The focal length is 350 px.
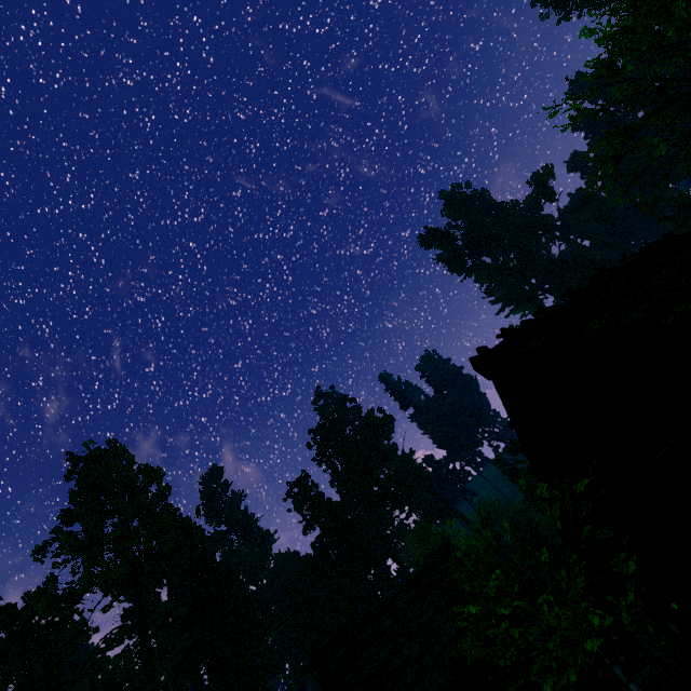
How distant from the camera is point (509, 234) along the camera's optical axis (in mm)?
70625

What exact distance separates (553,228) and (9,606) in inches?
4330

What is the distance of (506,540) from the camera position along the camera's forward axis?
47969 mm

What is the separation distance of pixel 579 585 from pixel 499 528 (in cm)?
5083

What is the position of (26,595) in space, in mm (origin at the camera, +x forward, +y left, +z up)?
(46344, 42796, -33527)

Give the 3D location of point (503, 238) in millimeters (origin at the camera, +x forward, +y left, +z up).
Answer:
(70062, -32075, 21785)

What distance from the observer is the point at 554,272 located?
71.5 metres

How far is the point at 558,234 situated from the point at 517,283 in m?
12.7

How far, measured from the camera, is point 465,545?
8039 millimetres

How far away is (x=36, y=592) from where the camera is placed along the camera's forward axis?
4550 cm

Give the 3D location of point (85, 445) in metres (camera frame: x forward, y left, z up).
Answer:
(54.62, 41.05, -15.79)

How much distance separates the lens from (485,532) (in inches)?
313

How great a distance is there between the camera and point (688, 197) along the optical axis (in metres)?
51.3

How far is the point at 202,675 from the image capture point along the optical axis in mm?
42156

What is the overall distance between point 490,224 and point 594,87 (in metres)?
66.9

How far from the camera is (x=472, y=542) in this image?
802 centimetres
